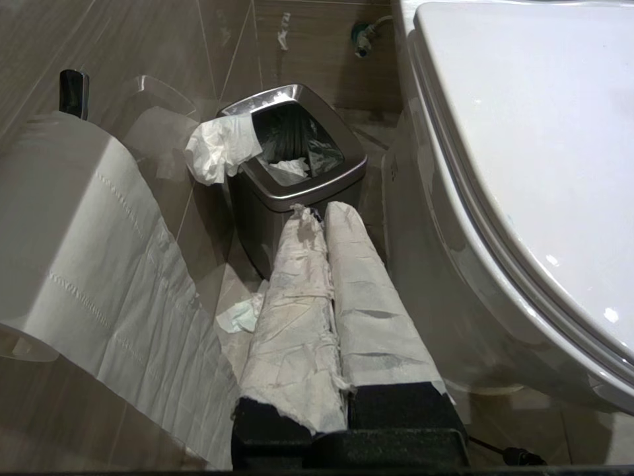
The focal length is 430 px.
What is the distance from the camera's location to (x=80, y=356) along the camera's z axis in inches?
7.20

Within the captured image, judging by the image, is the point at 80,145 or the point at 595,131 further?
the point at 595,131

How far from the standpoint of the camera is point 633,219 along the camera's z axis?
0.385 meters

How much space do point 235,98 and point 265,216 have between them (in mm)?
302

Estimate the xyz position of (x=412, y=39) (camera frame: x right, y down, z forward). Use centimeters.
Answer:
(12.1, -25.4, 56.4)

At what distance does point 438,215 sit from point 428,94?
0.147 m

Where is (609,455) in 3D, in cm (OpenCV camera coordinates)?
(43.8, 32.8, 67.6)

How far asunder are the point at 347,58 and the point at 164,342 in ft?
2.972

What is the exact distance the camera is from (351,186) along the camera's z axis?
62.2cm

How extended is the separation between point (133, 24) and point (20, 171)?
260 mm

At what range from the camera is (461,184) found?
429mm

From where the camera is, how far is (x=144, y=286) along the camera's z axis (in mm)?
241

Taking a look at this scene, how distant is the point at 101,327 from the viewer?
7.84 inches

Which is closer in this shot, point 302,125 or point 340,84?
point 302,125

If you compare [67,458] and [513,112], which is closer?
[67,458]

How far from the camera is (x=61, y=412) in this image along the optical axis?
32.5 centimetres

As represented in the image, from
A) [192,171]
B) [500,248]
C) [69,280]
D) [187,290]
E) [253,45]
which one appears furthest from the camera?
[253,45]

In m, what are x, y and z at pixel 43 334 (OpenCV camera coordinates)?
(-0.107, 0.038, 0.158)

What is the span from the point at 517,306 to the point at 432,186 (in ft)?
0.528

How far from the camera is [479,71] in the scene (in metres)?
0.485

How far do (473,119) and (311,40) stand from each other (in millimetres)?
656

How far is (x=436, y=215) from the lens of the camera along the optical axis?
1.542 ft

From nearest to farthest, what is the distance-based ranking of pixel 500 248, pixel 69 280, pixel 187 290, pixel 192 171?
pixel 69 280 < pixel 187 290 < pixel 500 248 < pixel 192 171
